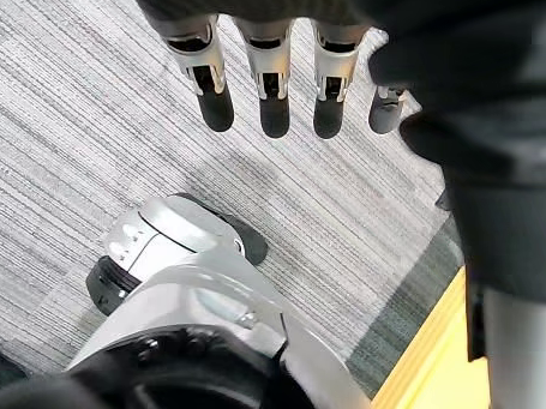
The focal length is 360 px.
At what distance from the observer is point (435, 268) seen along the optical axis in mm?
688

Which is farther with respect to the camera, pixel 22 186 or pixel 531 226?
pixel 22 186

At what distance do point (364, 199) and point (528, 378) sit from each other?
1.992 feet

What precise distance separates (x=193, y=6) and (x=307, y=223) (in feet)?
1.797

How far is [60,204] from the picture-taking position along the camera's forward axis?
54.6 cm

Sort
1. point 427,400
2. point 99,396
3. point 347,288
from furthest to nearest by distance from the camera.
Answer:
point 347,288 → point 427,400 → point 99,396

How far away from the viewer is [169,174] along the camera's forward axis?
0.574m

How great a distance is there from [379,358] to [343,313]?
4.54 inches

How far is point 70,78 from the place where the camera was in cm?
54.2

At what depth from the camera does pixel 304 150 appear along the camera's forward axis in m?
0.619

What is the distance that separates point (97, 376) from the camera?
11.4cm

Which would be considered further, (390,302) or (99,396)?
(390,302)

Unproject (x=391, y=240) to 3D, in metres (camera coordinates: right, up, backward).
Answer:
(0.225, -0.068, -0.664)

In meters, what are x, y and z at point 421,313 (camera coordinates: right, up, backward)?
(0.290, -0.212, -0.683)

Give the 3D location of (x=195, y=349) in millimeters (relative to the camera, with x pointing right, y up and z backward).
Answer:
(-27, -51, -133)

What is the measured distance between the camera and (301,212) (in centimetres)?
62.0

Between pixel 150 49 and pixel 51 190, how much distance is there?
24.8cm

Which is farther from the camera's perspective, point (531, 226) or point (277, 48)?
point (277, 48)

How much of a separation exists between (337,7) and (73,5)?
59.7 centimetres

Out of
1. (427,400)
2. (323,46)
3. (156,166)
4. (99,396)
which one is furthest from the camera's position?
(156,166)

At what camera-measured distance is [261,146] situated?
0.602 m

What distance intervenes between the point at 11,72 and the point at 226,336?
56.1 centimetres

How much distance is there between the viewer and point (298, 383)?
13.0 cm
